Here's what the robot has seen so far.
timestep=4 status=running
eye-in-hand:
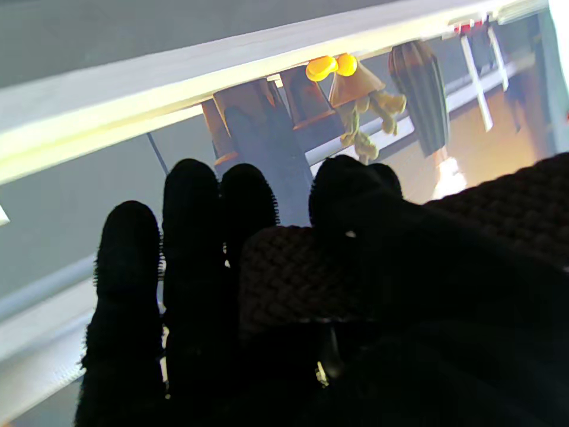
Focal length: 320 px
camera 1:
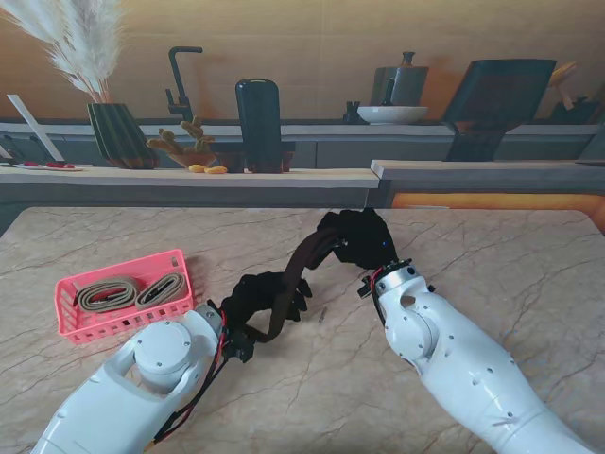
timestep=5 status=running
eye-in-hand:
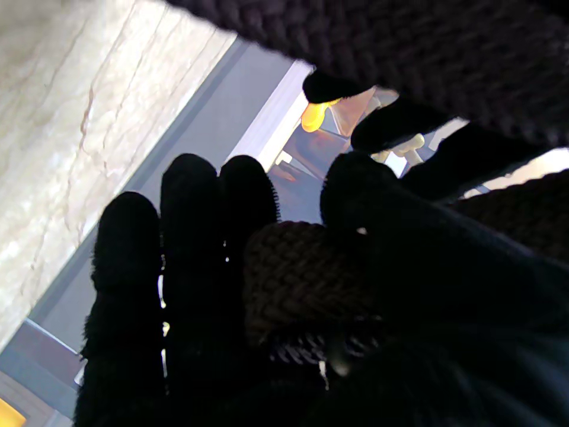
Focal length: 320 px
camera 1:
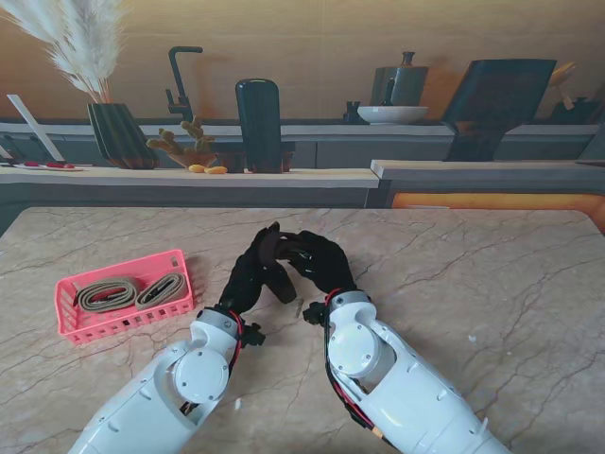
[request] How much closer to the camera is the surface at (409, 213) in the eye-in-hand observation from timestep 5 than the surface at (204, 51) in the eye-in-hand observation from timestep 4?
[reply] 28.4 cm
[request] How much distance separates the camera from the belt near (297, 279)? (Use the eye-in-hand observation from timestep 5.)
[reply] 7.7 cm
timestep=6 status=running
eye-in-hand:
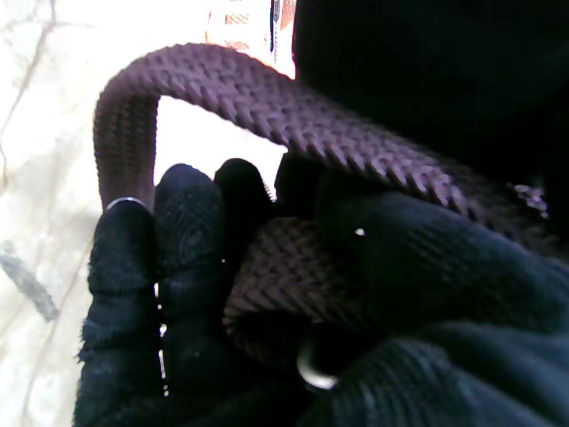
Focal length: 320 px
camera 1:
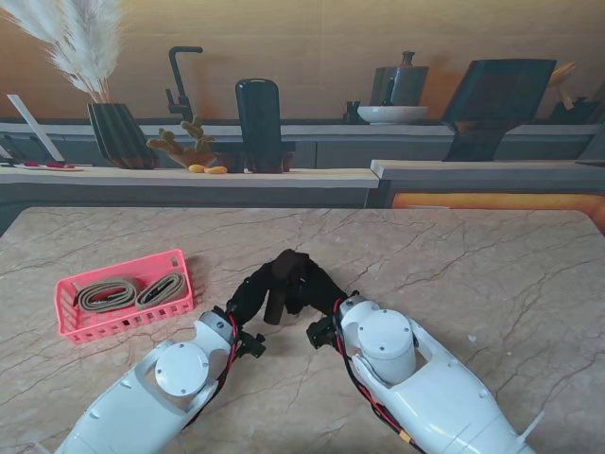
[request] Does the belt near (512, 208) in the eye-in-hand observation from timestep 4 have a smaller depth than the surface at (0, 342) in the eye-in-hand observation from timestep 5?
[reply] yes
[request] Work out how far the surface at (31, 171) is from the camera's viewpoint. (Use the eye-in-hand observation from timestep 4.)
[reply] 26.3 cm
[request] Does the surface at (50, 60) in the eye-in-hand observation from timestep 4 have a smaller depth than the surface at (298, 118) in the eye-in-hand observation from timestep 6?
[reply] no
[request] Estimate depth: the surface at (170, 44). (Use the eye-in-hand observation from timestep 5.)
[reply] 28.9 cm
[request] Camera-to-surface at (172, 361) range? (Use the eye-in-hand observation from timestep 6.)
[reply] 8.2 cm
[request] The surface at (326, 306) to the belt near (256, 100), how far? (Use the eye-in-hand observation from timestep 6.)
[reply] 5.1 cm
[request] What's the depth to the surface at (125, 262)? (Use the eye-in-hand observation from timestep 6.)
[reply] 8.9 cm
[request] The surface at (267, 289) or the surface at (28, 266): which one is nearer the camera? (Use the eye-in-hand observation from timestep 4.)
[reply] the surface at (267, 289)
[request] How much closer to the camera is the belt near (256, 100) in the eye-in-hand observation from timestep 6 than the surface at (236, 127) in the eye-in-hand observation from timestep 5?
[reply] 34.0 cm
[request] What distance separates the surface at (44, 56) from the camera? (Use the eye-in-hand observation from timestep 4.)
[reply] 26.9 cm
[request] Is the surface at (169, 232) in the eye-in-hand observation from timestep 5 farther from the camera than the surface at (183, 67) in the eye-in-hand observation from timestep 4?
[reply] no
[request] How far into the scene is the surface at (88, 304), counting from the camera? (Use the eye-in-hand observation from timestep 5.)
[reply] 34.7 cm
